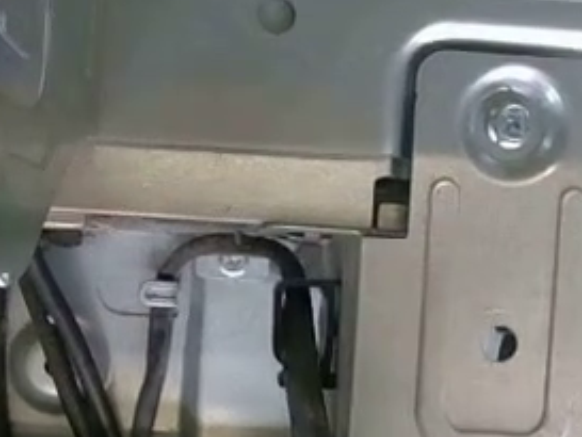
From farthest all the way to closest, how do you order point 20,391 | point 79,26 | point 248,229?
1. point 20,391
2. point 248,229
3. point 79,26

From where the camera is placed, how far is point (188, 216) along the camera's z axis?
0.463 ft

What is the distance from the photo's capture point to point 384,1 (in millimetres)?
144

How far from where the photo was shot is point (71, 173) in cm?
13.9

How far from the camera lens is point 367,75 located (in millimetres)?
143

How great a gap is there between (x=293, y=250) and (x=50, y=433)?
103 millimetres

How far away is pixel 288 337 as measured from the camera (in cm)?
15.8

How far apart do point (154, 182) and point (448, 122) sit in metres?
0.050

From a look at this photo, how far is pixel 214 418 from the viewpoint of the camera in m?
0.233

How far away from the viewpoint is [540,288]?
0.469 ft

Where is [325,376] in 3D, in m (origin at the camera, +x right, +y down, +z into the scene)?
(0.006, 0.030, 0.157)

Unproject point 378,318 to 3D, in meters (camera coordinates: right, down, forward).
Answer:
(0.014, 0.017, 0.141)

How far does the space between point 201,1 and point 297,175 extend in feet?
0.106

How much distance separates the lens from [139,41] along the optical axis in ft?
0.458

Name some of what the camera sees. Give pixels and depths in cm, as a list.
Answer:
- folded sheet-metal drive cage [497, 354]: 14.2 cm

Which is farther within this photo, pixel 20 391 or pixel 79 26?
pixel 20 391

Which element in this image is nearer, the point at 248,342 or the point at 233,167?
the point at 233,167

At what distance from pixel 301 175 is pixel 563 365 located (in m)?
0.054
